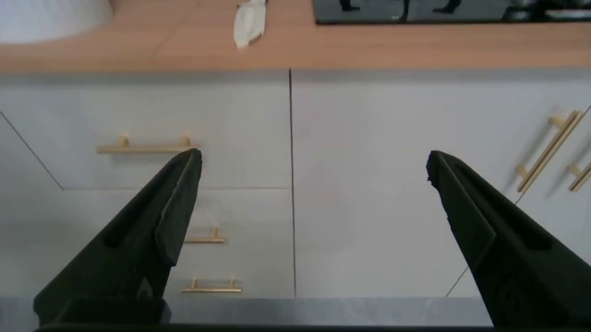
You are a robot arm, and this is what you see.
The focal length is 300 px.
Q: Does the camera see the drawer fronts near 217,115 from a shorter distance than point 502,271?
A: no
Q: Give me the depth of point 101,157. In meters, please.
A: 0.481 m
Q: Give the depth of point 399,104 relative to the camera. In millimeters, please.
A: 416 mm
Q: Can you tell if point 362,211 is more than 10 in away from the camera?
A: yes
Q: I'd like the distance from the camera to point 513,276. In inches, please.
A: 3.0 in
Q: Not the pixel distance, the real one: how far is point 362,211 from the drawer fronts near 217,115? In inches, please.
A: 14.0 in
